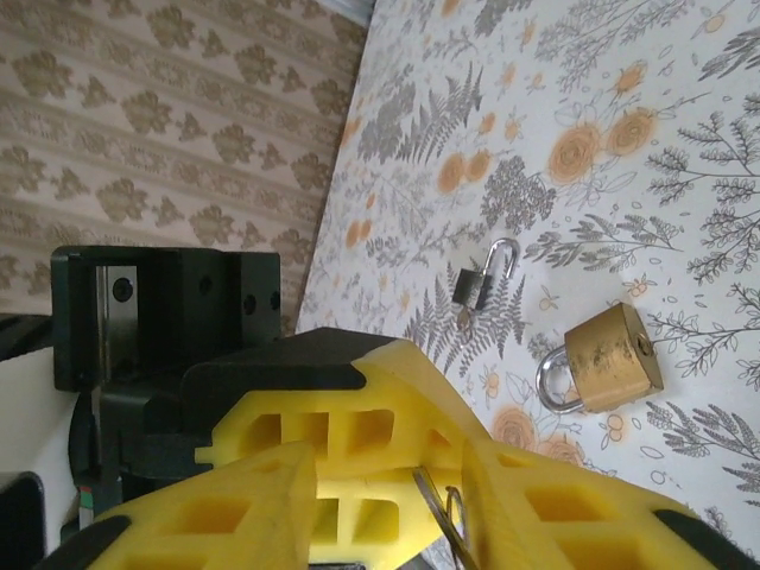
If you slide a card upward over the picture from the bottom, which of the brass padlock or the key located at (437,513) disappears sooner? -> The key.
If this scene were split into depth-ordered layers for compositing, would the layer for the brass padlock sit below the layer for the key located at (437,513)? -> Yes.
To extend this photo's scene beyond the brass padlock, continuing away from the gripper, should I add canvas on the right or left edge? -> Right.
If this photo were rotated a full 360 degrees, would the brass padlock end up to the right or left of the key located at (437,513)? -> Right.
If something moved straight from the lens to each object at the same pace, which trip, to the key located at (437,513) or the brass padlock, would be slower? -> The brass padlock.
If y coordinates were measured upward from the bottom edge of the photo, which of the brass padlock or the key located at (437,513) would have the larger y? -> The brass padlock.
